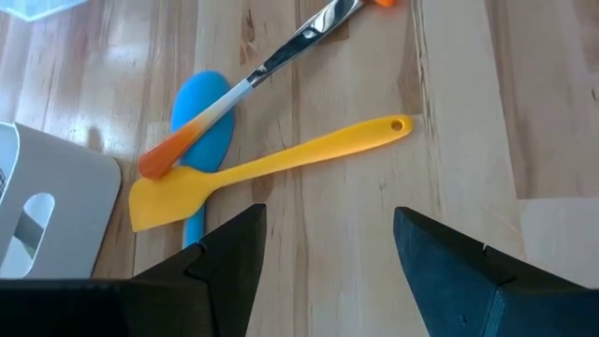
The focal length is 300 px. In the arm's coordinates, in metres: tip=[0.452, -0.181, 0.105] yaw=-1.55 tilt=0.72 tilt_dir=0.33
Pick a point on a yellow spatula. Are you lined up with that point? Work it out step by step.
Yellow spatula: pixel (280, 160)
Going straight down, the gripper lands at: (354, 244)
Offset right in the image: about -0.045 m
Offset up in the image: about 0.055 m
Image right, in the arm's axes = (cos(yaw), sin(yaw)) = (cos(-1.55), sin(-1.55)) = (0.021, -1.000)
Image up, in the arm's axes = (-sin(yaw), cos(yaw)) = (1.000, 0.021)
Move = offset right * image right + offset up * image up = -0.045 * (0.021, -1.000) + 0.055 * (1.000, 0.021) = (0.054, 0.046) m
Goal = tip + move = (0.452, -0.181) + (0.054, 0.046) = (0.506, -0.135) m
Length of the move = sqrt(0.054^2 + 0.046^2) = 0.071 m
Lined up (within 0.02 m)? 0.071 >= 0.02, so no
